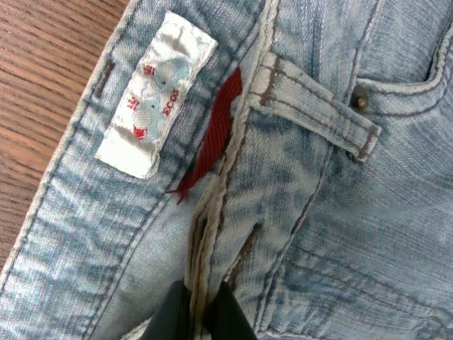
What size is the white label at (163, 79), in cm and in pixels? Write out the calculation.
Physical span ≈ 5.2 cm
Edges: (120, 170), (191, 24)
Span in the image = √((191 − 120)² + (170 − 24)²) = 162 px
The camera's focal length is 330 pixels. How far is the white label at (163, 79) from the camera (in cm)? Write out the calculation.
Depth = focal length × physical span / span in the image = 330 × 5.2 / 162 = 10.6 cm
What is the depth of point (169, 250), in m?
0.12
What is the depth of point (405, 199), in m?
0.14
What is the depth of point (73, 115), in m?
0.11
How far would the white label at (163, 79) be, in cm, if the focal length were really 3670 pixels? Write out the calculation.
Depth = focal length × physical span / span in the image = 3670 × 5.2 / 162 = 117.8 cm
